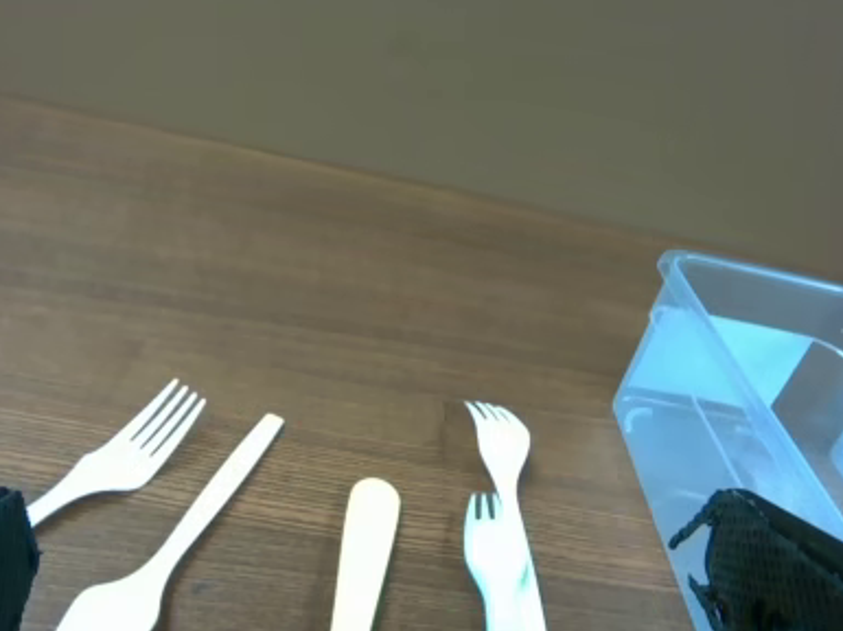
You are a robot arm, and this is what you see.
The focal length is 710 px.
The container at x=793, y=402 lies roughly 40.9cm from the fingertips.
The distance from the fingertips to the long white handle at x=244, y=459 is 23.7cm.
